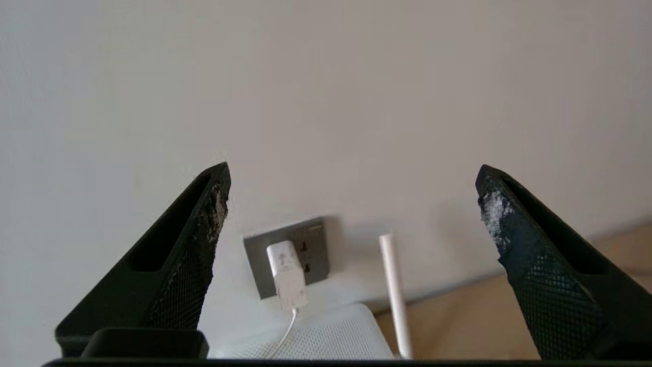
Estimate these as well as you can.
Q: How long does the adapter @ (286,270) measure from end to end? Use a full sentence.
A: The overall length of the adapter @ (286,270) works out to 72 mm.
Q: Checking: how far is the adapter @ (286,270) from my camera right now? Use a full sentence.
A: The adapter @ (286,270) appears at a camera distance of 331 mm.
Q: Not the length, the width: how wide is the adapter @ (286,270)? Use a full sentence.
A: A gripper closing on the adapter @ (286,270) needs an opening of about 30 mm.
